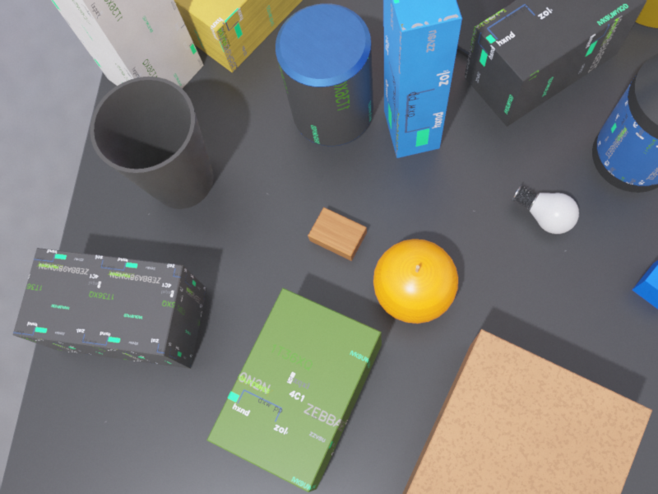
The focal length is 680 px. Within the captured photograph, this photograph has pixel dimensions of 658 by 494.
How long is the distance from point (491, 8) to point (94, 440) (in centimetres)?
51.8

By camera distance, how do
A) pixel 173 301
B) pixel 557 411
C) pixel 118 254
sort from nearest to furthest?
1. pixel 557 411
2. pixel 173 301
3. pixel 118 254

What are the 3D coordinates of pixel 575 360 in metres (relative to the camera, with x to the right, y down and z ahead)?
(0.196, 0.090, 0.543)

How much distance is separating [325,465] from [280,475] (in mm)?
49

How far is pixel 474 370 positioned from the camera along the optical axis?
18.83 inches

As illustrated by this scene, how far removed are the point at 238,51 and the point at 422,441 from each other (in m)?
0.38

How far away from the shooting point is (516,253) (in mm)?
574

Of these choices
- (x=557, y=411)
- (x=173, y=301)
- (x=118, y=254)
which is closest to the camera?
(x=557, y=411)

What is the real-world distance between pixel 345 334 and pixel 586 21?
315 mm

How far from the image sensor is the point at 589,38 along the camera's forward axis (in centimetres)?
54.3

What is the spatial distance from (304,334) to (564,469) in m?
0.20

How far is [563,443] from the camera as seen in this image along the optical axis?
0.46 m

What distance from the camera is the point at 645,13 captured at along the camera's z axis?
60.8cm

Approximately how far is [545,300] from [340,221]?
0.596 feet

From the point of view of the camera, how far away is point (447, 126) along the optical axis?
614 millimetres

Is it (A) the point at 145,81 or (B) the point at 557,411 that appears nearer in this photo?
(B) the point at 557,411

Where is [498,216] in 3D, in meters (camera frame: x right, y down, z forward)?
(0.145, -0.026, 0.585)

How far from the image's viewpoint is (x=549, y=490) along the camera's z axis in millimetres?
451

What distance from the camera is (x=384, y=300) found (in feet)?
1.73

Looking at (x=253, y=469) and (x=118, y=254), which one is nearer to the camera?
(x=253, y=469)

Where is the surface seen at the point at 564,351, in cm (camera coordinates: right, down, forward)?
(18.8, 8.4, 54.6)

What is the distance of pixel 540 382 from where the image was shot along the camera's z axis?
1.549 feet
